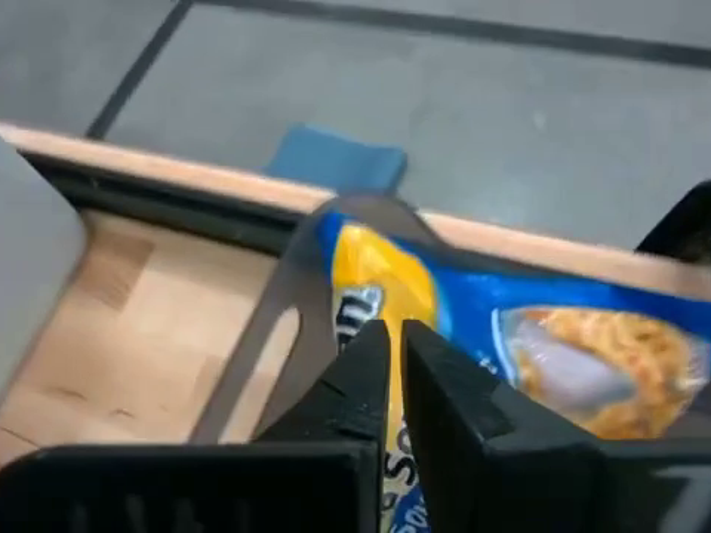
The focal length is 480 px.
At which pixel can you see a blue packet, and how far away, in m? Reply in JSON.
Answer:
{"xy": [538, 332], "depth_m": 0.147}

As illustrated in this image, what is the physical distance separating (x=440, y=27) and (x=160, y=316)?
4.465 ft

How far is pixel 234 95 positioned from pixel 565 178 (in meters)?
0.911

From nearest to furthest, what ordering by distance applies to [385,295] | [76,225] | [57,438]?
[385,295] < [57,438] < [76,225]

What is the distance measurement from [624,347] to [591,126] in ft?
3.858

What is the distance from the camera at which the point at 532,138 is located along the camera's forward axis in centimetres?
115.8

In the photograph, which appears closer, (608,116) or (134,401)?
(134,401)

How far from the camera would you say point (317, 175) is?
1183 mm

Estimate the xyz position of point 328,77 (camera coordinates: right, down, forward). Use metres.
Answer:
(-0.076, -0.526, 1.336)

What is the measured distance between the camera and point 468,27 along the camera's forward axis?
4.387 ft

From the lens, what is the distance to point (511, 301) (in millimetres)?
150

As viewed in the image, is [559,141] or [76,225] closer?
[76,225]

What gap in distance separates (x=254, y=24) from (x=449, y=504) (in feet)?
5.410

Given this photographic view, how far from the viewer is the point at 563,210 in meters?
1.065

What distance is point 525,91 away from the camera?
1.221 metres

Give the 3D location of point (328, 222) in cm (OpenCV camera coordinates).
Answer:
(-0.8, -1.3, 14.8)

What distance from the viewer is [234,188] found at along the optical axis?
0.244 m

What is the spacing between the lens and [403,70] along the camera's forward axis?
1308 mm
